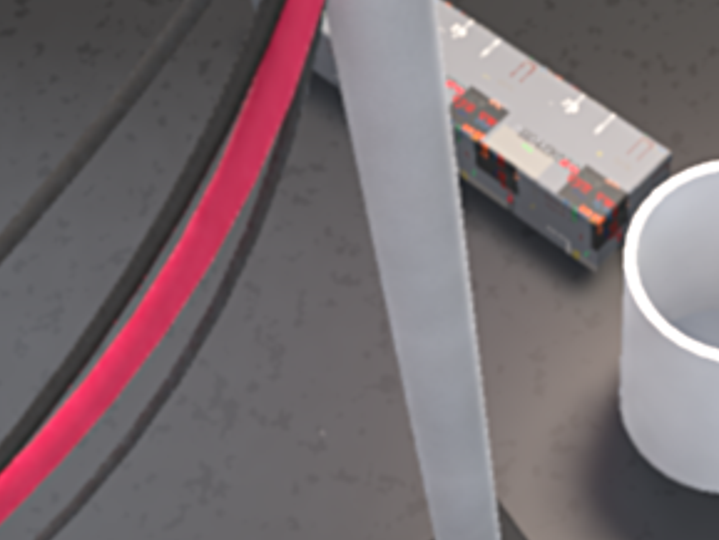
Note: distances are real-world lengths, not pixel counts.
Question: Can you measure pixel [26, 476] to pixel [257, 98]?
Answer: approx. 96 millimetres

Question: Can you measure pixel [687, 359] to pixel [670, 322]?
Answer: approx. 112 millimetres

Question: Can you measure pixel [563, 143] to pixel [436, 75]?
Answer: approx. 359 millimetres

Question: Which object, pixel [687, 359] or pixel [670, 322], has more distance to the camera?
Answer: pixel [670, 322]

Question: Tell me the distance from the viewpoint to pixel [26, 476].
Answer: approx. 319 millimetres

